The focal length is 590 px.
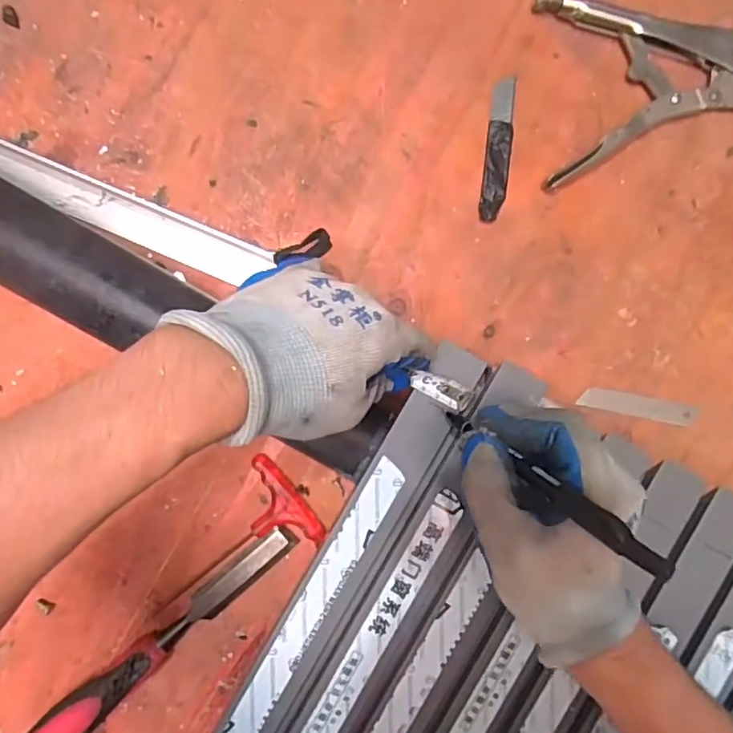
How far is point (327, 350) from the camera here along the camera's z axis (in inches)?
11.46

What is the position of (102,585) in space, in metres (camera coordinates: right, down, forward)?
(-0.205, 0.170, 0.459)

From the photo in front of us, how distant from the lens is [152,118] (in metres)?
0.457

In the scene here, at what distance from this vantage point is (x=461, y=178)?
1.520 ft

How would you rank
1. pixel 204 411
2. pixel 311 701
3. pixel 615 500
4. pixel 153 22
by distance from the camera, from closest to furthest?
pixel 204 411, pixel 615 500, pixel 311 701, pixel 153 22

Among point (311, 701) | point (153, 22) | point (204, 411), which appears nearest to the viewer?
point (204, 411)

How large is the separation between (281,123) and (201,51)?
82 mm

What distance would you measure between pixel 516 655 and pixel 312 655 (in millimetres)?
132

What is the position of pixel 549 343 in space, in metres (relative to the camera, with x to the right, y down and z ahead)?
(0.145, -0.018, 0.467)

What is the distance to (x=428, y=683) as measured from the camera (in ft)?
1.254

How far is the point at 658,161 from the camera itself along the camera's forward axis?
0.468m

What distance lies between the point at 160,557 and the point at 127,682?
0.089 metres

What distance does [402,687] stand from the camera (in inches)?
15.05

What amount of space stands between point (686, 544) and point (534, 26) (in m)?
0.396

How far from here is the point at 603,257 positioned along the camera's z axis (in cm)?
47.2

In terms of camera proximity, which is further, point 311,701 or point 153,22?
point 153,22

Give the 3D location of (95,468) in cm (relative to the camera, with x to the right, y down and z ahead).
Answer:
(-10.9, 4.1, 23.8)

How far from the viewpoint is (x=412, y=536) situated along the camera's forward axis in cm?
38.0

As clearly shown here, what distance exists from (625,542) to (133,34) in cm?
48.4

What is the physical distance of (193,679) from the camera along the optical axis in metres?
0.466

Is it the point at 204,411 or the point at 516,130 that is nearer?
the point at 204,411

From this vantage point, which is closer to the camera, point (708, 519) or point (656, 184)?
point (708, 519)

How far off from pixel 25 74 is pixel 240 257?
217 millimetres
